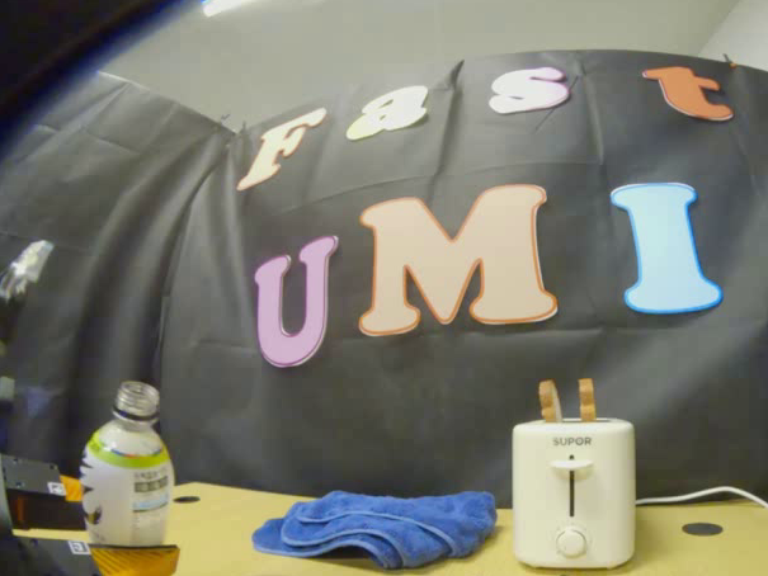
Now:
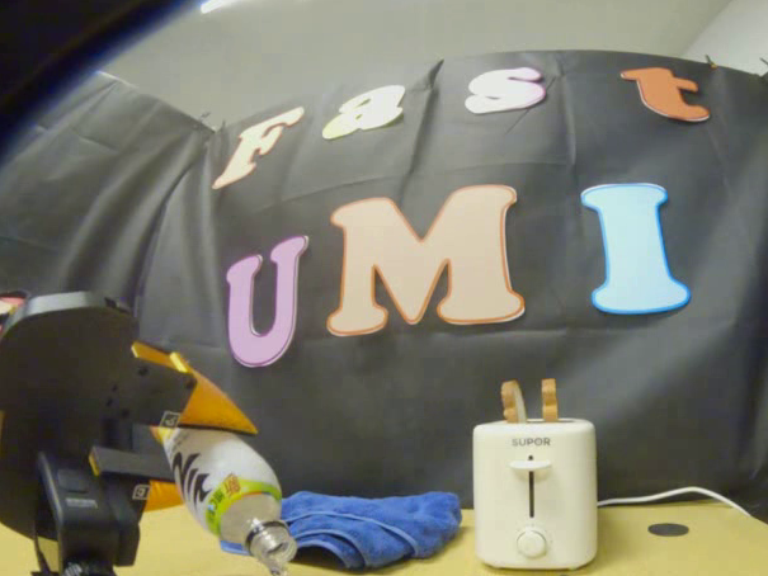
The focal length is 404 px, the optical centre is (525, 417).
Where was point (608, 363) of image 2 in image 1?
[642, 363]
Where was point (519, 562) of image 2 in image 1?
[558, 561]
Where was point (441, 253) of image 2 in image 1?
[472, 253]
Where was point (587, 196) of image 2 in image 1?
[616, 195]
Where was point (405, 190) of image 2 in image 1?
[434, 191]
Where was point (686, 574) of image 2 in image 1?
[719, 573]
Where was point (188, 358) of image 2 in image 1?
[218, 359]
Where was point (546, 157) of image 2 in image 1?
[574, 157]
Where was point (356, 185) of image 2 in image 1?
[383, 186]
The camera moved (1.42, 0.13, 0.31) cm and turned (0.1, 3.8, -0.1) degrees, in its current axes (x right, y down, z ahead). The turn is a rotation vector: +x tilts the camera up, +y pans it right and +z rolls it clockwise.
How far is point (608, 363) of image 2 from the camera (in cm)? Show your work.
In image 1: (642, 363)
Lens distortion: too large to triangulate
Depth ~ 73.1 cm
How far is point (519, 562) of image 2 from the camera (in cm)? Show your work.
In image 1: (558, 561)
Lens distortion: too large to triangulate
Depth ~ 42.3 cm
